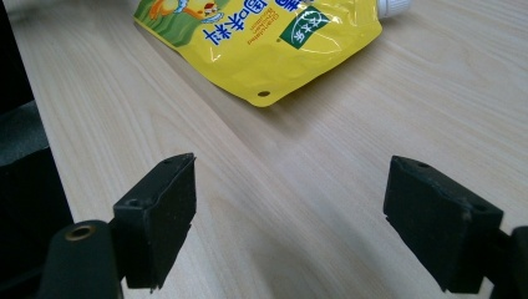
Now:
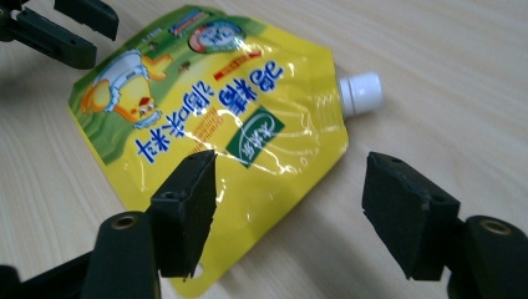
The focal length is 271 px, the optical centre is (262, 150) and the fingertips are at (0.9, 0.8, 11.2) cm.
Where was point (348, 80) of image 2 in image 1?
out of view
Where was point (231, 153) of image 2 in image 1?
[283, 40]
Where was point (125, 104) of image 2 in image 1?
[192, 6]
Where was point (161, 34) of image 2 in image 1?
out of view
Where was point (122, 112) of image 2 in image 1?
[190, 12]
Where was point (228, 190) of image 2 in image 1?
[280, 63]
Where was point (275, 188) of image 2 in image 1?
[321, 62]
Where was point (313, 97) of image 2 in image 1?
[354, 1]
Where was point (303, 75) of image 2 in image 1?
out of view
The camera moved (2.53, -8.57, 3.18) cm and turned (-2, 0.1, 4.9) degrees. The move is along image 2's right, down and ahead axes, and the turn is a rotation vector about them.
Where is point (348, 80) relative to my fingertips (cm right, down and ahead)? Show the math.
In image 1: out of view, so can't triangulate
Estimated depth ≈ 15.4 cm
Right of the camera = (x − centre x) × depth ÷ focal length = (348 − 262) × 15.4 ÷ 271 = 4.9 cm
Down from the camera = (y − centre y) × depth ÷ focal length = (80 − 150) × 15.4 ÷ 271 = -4.0 cm
From the fingertips = (right, down, depth) − fingertips = (4.9, -4.0, 15.4) − (0.9, 0.8, 11.2) = (4.0, -4.8, 4.2) cm
Between the fingers? no
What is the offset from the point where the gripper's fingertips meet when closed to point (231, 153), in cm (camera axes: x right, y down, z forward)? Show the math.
In image 1: (283, 40)
Lens distortion: small
With the camera's turn undone = (283, 40) rotated by (2, -0.1, -4.9) degrees = (273, 27)
Shift in y = 27 − 153 = -126 px
Pixels from centre = 27 − 150 = -123 px
Depth = (focal length × move down − pixels from centre × move ahead) ÷ shift = (271 × (-8.57) − (-123) × 3.18) ÷ (-126) = (-2322.47 − (-391.14)) ÷ (-126) = -1931.33 ÷ (-126) = 15.3 cm
Right of the camera = (x − centre x) × depth ÷ focal length = (231 − 262) × 15.3 ÷ 271 = -1.8 cm
Down from the camera = (y − centre y) × depth ÷ focal length = (153 − 150) × 15.3 ÷ 271 = 0.2 cm
From the fingertips = (right, down, depth) − fingertips = (-1.8, 0.2, 15.3) − (0.9, 0.8, 11.2) = (-2.7, -0.6, 4.1) cm
Between the fingers? no
